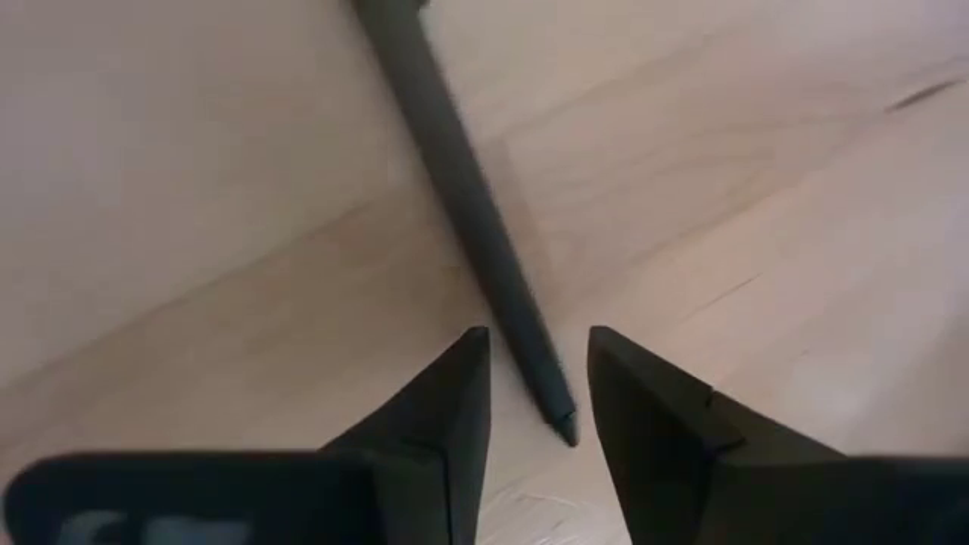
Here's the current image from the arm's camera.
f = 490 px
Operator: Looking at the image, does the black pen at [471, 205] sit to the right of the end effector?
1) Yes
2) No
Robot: 2)
